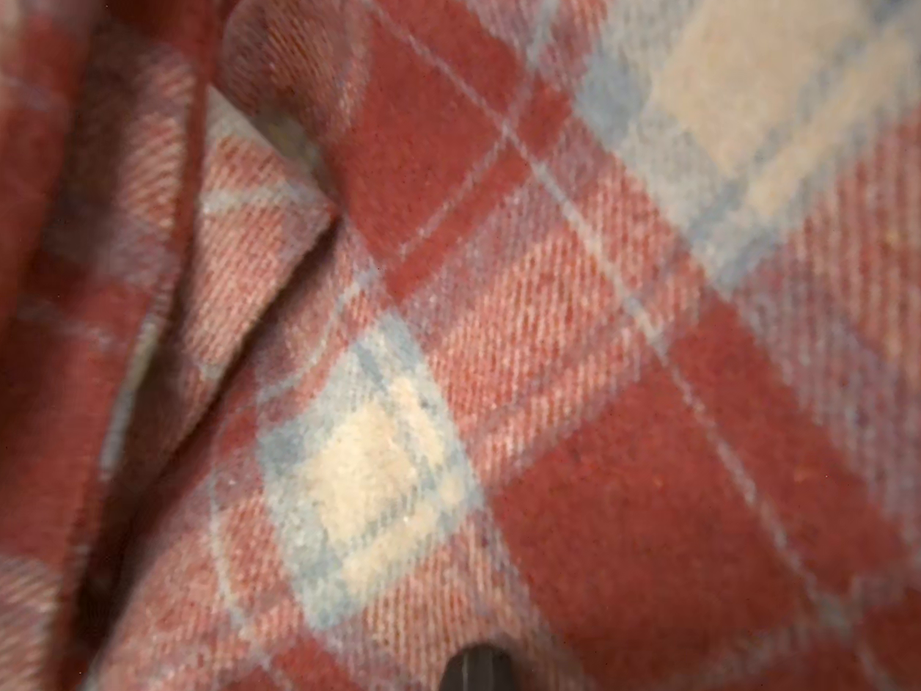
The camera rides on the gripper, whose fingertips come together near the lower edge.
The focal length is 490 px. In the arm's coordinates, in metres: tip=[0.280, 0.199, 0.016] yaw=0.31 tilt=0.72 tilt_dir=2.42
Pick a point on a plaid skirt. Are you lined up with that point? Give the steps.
Plaid skirt: at (645, 440)
Spot straight below the gripper: (489, 684)
Error right in the picture ≈ 0.032 m
Error up in the picture ≈ 0.043 m
Picture right, in the arm's axes = (cos(yaw), sin(yaw)) = (cos(0.31), sin(0.31)) = (0.952, 0.305)
Picture up, in the arm's axes = (-sin(yaw), cos(yaw)) = (-0.305, 0.952)
Move = error right × picture right + error up × picture up = 0.032 × (0.952, 0.305) + 0.043 × (-0.305, 0.952) = (0.017, 0.051) m
New position = tip + move = (0.280, 0.199) + (0.017, 0.051) = (0.297, 0.250) m
Length of the move = √(0.017² + 0.051²) = 0.054 m
Lined up (within 0.02 m)? 0.054 ≥ 0.02, so no
